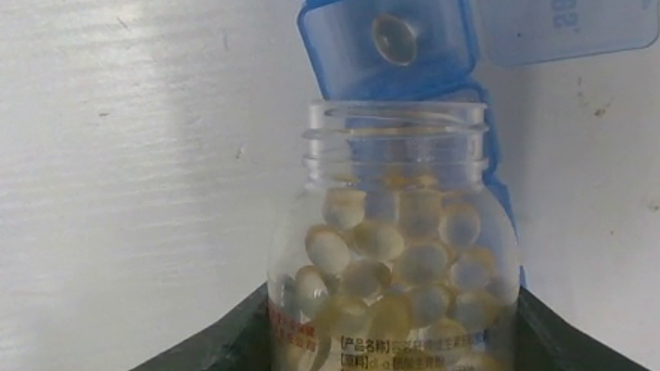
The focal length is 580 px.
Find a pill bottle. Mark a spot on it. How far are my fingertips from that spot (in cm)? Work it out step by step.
Where the fingertips would meet: pixel (394, 287), depth ≈ 14.9 cm
Pill bottle: pixel (395, 267), depth ≈ 10.0 cm
Ahead = object depth - fingertip depth = 10.0 - 14.9 = -4.9 cm
Right of the fingertips ≈ 0.1 cm
Down from the fingertips ≈ -0.9 cm
Total distance = √(ahead² + right² + down²) = √((-4.9)² + 0.1² + (-0.9)²) = 5.0 cm
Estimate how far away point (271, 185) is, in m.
0.176
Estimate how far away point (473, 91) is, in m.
0.145
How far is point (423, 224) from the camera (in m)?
0.102
